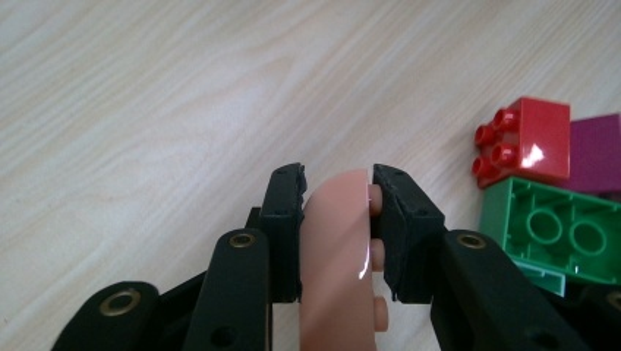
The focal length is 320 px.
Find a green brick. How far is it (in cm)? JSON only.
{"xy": [560, 231], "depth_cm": 12.0}
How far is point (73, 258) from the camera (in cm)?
14.3
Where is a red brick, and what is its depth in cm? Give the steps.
Position in the image: (529, 138)
Endpoints: (521, 97), (521, 177)
Size in the image = 177 - 97 = 80 px
Physical size ≈ 3.3 cm
Depth = focal length · physical size / size in the image = 320 · 3.3 / 80 = 13.2 cm
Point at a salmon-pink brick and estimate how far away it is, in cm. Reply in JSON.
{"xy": [337, 247], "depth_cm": 9.0}
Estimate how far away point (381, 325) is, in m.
0.084
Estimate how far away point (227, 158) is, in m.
0.155
